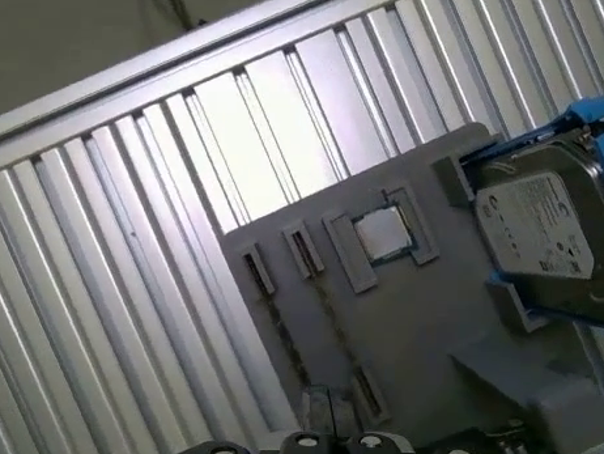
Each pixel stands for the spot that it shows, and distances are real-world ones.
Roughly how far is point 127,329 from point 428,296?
21.5 centimetres

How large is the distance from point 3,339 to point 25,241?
0.238ft

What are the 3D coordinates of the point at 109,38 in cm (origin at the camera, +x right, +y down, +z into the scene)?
(-38.8, -37.9, 103.9)

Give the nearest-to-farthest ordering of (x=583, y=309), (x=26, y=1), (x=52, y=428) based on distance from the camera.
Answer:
(x=583, y=309)
(x=52, y=428)
(x=26, y=1)

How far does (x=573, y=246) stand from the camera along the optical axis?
0.856 ft

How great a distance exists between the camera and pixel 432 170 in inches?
14.42

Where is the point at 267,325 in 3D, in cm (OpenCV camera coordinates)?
(-2.4, 6.9, 36.2)

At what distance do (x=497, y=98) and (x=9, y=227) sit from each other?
1.192ft

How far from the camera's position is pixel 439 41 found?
37.6cm

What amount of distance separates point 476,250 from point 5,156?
34.0cm

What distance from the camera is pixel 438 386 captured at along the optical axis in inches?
14.30

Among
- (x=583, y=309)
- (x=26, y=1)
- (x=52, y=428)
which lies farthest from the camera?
(x=26, y=1)

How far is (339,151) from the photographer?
37.3cm

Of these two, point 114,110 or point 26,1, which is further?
point 26,1

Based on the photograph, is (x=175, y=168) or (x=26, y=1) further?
(x=26, y=1)

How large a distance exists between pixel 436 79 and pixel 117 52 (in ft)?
2.77

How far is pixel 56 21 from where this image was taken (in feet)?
3.43

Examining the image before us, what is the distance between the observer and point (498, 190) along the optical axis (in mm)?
311

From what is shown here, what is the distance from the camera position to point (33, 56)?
3.407 ft

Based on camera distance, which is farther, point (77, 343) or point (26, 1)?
point (26, 1)

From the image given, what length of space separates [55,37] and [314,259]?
0.96m

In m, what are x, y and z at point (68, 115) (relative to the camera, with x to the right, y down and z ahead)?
(-0.168, -0.080, 0.370)

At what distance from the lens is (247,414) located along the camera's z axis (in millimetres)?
365
